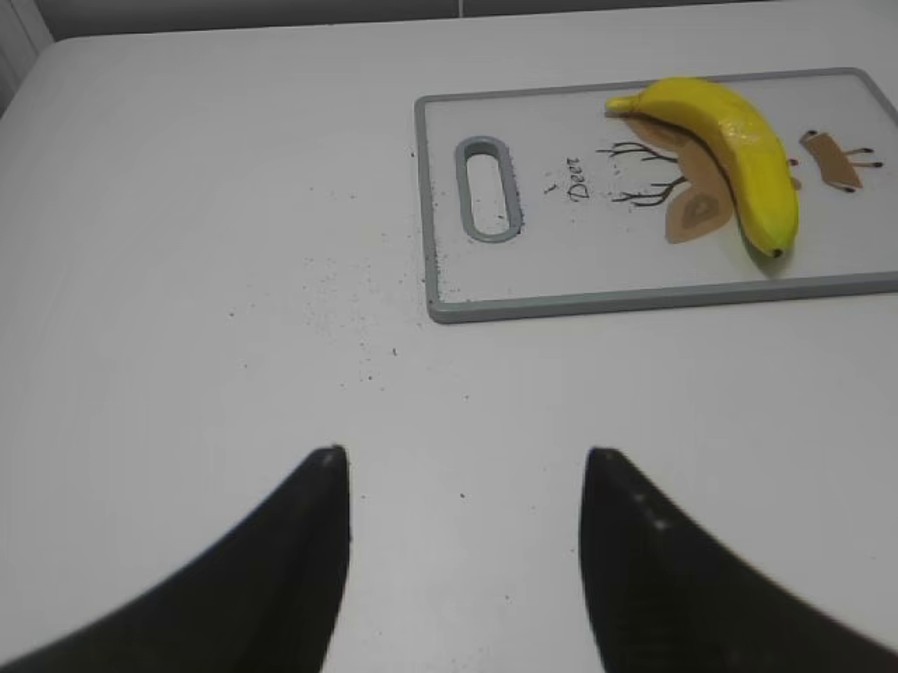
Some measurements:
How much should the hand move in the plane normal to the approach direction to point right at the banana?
Right by 182 millimetres, up by 23 millimetres.

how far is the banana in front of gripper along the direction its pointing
Approximately 360 millimetres.

